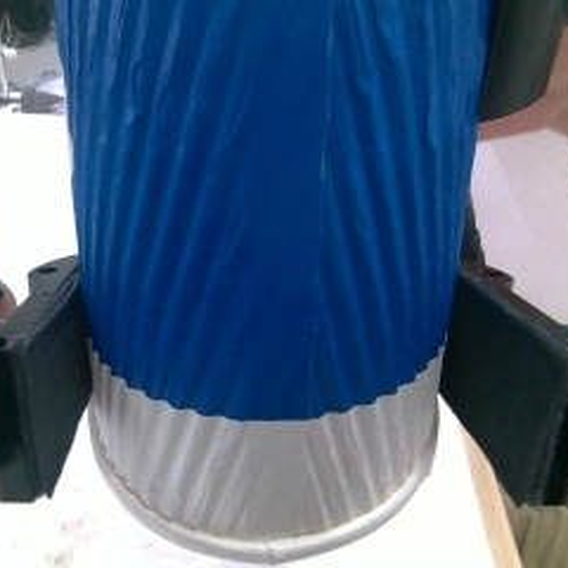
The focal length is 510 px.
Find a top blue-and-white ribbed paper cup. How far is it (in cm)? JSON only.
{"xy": [273, 117], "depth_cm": 5.8}
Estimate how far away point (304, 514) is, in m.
0.077
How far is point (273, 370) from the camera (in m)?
0.069
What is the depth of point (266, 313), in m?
0.066
